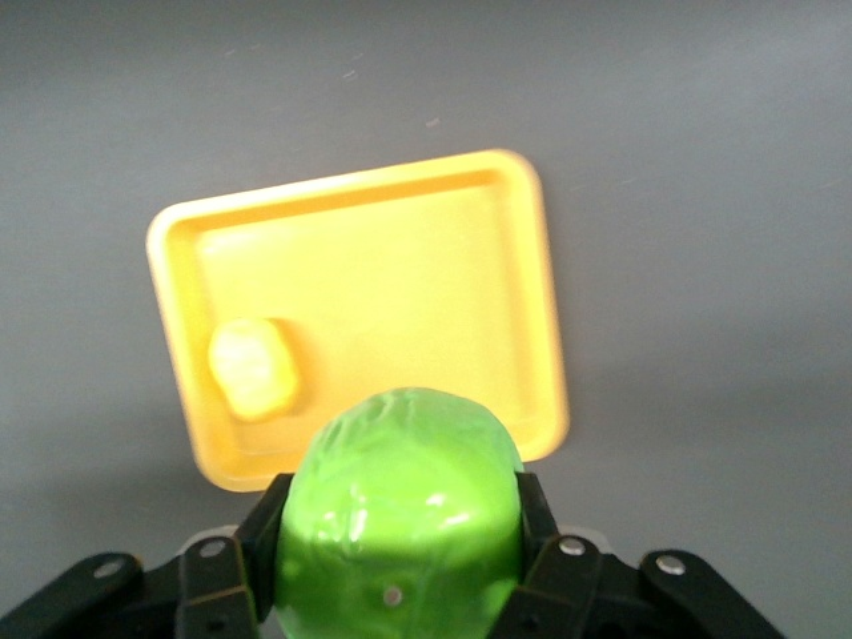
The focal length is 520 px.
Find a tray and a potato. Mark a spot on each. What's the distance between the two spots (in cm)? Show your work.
Tray: at (400, 292), depth ≈ 44.8 cm
Potato: at (253, 365), depth ≈ 42.2 cm
Difference across the image ≈ 13.4 cm
Depth difference = 44.8 − 42.2 = 2.6 cm
Total distance = √(difference across the image² + depth difference²) = √(13.4² + 2.6²) = 13.6 cm
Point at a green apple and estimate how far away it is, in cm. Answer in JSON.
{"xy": [400, 513], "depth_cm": 11.5}
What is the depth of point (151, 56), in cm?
42.9
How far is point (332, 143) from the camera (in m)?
0.433
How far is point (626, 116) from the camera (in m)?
0.416
